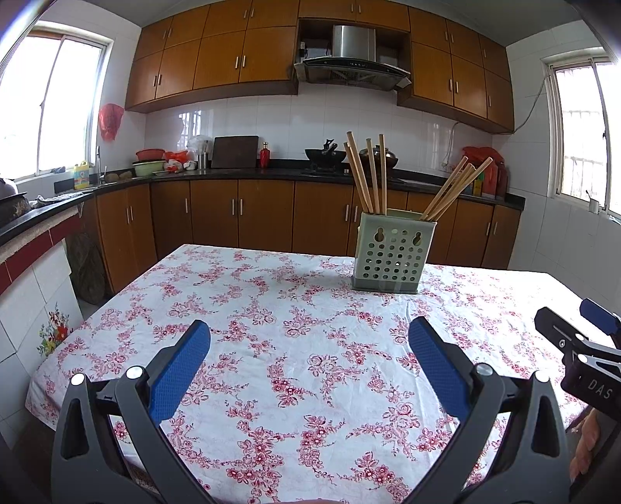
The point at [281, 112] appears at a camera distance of 1.81 metres.
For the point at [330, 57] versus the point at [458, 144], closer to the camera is the point at [330, 57].
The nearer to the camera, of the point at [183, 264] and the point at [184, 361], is the point at [184, 361].
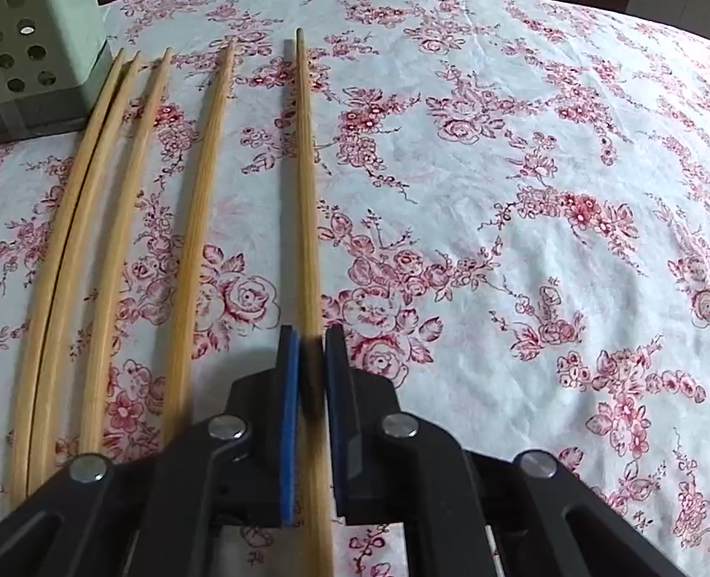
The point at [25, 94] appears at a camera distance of 0.15 metres.
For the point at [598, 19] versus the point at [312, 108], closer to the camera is the point at [312, 108].
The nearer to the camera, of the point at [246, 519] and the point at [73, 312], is the point at [246, 519].
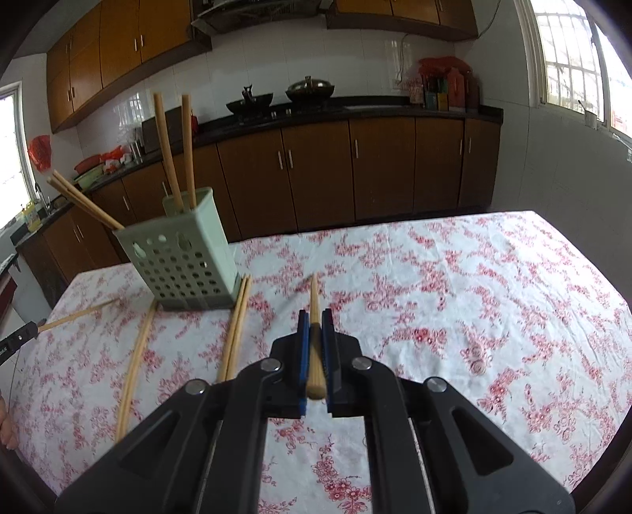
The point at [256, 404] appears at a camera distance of 0.06 metres.
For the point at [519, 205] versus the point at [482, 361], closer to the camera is the point at [482, 361].
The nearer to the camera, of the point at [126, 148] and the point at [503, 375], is the point at [503, 375].
